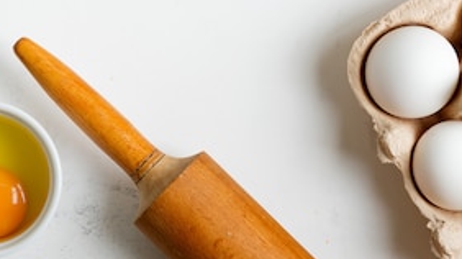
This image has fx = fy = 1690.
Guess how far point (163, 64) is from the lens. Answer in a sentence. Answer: I'd say 0.850 m.
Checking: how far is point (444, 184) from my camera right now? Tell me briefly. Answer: 0.800 m.
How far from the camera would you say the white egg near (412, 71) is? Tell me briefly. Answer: About 0.799 m.
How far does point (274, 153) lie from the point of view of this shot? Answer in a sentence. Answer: Point (274, 153) sits about 0.849 m away.
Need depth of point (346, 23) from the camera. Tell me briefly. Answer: Roughly 0.853 m.
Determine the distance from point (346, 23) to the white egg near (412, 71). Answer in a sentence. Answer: It comes to 0.064 m.
